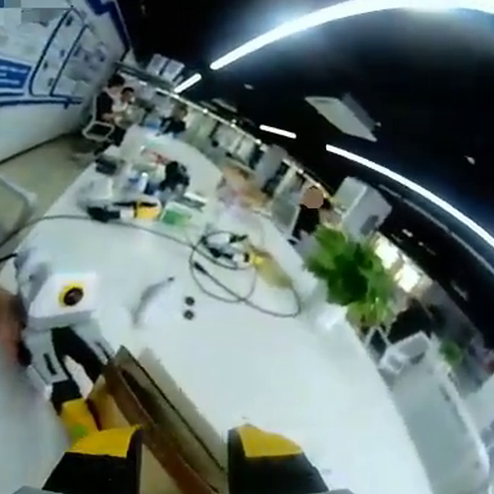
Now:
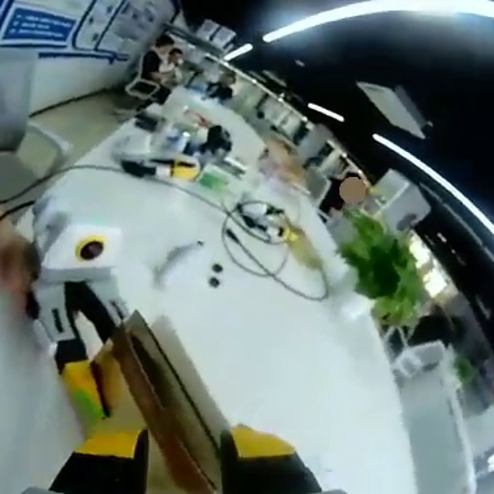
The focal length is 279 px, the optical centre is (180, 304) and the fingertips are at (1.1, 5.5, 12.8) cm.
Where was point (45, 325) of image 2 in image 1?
[38, 370]
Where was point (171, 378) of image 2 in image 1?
[161, 401]
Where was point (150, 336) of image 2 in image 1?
[137, 367]
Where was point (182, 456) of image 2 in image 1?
[184, 469]
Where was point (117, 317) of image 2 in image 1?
[103, 357]
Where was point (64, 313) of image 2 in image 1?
[55, 357]
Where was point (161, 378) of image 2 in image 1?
[153, 402]
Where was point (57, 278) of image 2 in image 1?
[44, 325]
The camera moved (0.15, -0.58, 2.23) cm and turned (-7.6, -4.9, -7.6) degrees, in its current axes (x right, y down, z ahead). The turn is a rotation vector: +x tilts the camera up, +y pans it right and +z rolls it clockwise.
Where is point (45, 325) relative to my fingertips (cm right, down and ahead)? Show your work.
Match in image 1: (38, 370)
Lens distortion: too large to triangulate
Depth by eye ≈ 21.8 cm
Right of the camera ≈ -11.6 cm
Down from the camera ≈ 1.8 cm
From the fingertips = (right, down, depth) − fingertips = (-11.6, 1.8, 21.8) − (1.1, 5.5, 12.8) = (-12.7, -3.7, 9.0) cm
Would the fingertips close on that exact spot? no
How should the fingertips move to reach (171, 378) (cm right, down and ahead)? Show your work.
Match in image 1: (161, 401)
Lens distortion: too large to triangulate
Depth by eye ≈ 15.2 cm
Right of the camera = (x − centre x) × depth / focal length = (171 − 180) × 15.2 / 279 = -0.5 cm
Down from the camera = (y − centre y) × depth / focal length = (378 − 304) × 15.2 / 279 = 4.0 cm
From the fingertips = (right, down, depth) − fingertips = (-0.5, 4.0, 15.2) − (1.1, 5.5, 12.8) = (-1.6, -1.5, 2.4) cm
Would the fingertips close on that exact spot? no
